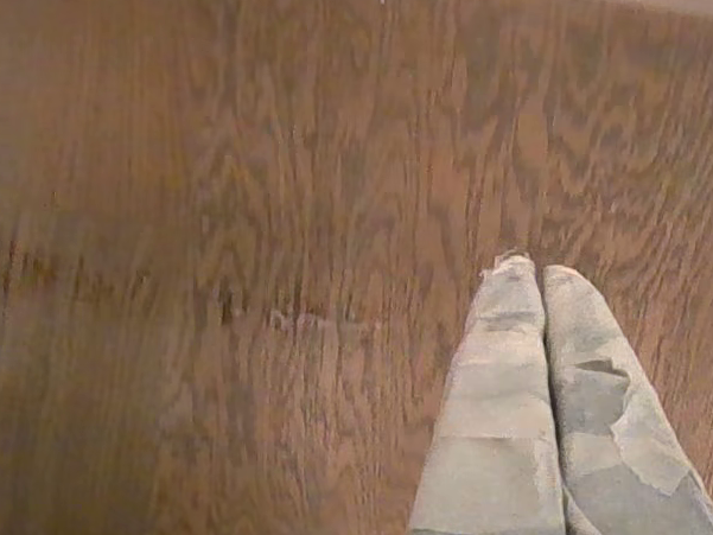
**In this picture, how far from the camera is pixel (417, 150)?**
roughly 23.3 inches

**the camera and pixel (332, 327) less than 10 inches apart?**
no

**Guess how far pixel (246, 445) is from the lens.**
roughly 23.4 inches

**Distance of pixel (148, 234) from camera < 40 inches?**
yes

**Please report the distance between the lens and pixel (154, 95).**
roughly 24.3 inches

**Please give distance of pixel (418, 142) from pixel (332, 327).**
roughly 6.1 inches

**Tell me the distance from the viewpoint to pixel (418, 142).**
roughly 23.3 inches

